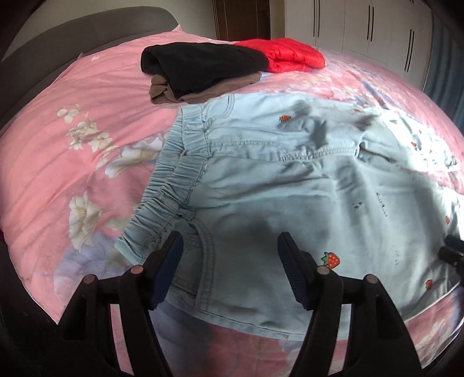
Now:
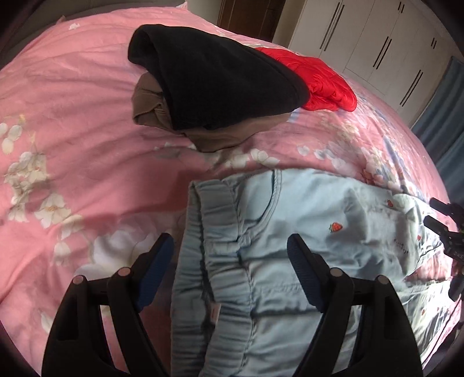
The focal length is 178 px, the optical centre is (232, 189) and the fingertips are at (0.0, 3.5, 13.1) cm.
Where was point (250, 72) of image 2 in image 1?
[216, 56]
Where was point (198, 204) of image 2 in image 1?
[182, 115]
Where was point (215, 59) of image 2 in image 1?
[193, 55]
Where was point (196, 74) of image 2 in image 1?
[181, 64]
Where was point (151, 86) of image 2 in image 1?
[159, 81]
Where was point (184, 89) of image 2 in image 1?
[175, 72]
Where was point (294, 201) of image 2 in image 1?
[245, 107]
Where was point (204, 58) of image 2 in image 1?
[185, 56]
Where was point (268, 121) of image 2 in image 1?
[237, 81]
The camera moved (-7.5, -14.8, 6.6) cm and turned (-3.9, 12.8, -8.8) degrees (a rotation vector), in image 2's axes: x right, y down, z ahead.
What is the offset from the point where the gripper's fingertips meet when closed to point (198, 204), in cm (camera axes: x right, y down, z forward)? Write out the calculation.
In image 1: (182, 115)
Lens distortion: too large to triangulate
Depth by eye ≈ 14.3 cm
Right of the camera = (x - centre x) * depth / focal length = (198 - 232) * 14.3 / 178 = -2.7 cm
Down from the camera = (y - centre y) * depth / focal length = (204 - 189) * 14.3 / 178 = 1.2 cm
From the fingertips = (right, down, depth) - fingertips = (-2.7, 1.2, 14.3) - (0.0, 3.5, 13.1) = (-2.7, -2.3, 1.2) cm
Between the fingers? no
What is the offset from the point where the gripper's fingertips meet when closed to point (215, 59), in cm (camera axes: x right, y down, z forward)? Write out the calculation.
In image 1: (193, 55)
Lens distortion: too large to triangulate
Depth by eye ≈ 17.1 cm
Right of the camera ≈ -2.0 cm
Down from the camera ≈ -15.6 cm
From the fingertips = (right, down, depth) - fingertips = (-2.0, -15.6, 17.1) - (0.0, 3.5, 13.1) = (-2.0, -19.1, 4.0) cm
Between the fingers? no
